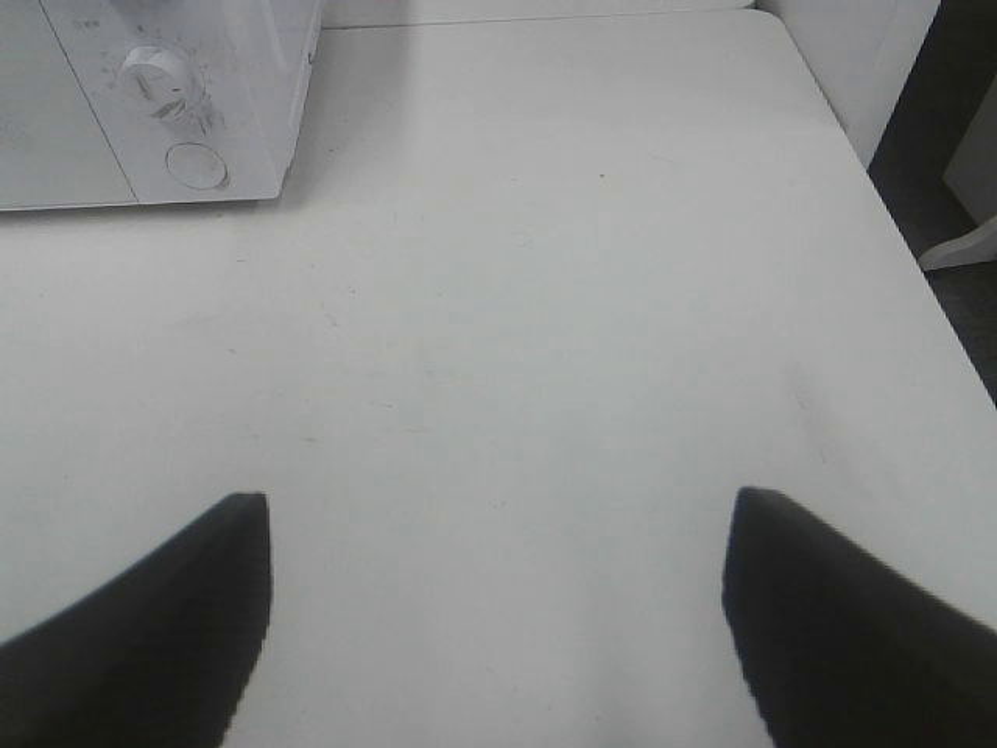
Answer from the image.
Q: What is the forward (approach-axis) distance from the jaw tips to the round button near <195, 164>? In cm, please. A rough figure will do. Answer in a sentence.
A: The axial distance from the jaws to the round button near <195, 164> is 40 cm.
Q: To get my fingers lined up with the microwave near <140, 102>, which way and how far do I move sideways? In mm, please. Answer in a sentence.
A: The side-to-side move that centers the gripper on the microwave near <140, 102> is 191 mm to the left.
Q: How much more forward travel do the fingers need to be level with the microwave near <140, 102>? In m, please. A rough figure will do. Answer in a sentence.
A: Along where the gripper points, the separation between its tips and the microwave near <140, 102> is 0.36 m.
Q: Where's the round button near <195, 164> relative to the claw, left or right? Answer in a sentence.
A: Compared with the jaws, the round button near <195, 164> is off to the left.
